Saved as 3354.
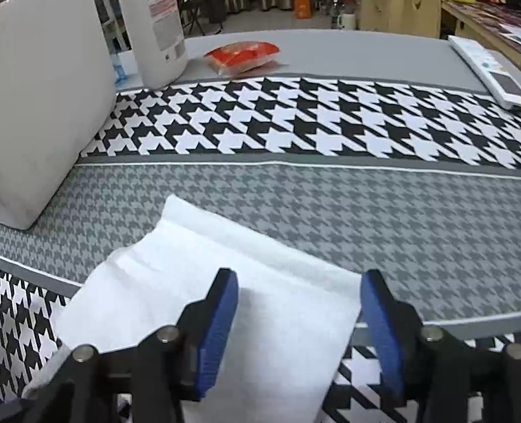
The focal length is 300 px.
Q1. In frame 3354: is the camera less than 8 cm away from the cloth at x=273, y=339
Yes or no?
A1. no

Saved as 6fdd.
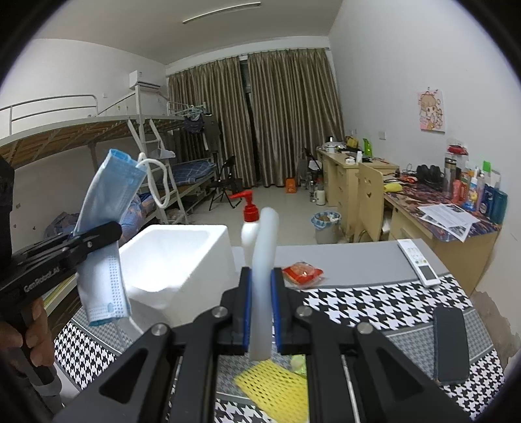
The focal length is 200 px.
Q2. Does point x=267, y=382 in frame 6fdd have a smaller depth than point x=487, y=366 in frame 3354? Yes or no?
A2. no

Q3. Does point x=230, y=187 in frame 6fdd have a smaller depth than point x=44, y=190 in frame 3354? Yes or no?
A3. no

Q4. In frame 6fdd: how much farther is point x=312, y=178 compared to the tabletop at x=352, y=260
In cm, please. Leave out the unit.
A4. 264.4

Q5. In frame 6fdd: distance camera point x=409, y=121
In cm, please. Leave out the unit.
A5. 115.6

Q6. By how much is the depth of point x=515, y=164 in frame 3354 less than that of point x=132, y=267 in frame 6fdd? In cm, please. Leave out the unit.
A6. 11.3

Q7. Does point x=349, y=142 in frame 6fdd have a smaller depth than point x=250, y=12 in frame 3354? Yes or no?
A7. yes

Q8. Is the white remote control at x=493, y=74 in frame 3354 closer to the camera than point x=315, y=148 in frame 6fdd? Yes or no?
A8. yes

